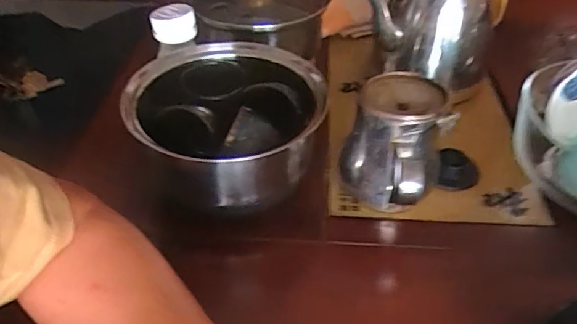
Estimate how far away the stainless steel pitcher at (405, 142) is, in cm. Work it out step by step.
Edge pixels: (418, 73), (370, 208)
Real size ≈ 11.9 cm
Apparent size = √((418 − 370)² + (208 − 73)²) = 143 px
Focal length ≈ 500 px
Depth = focal length × real size / apparent size = 500 × 11.9 / 143 = 41.6 cm
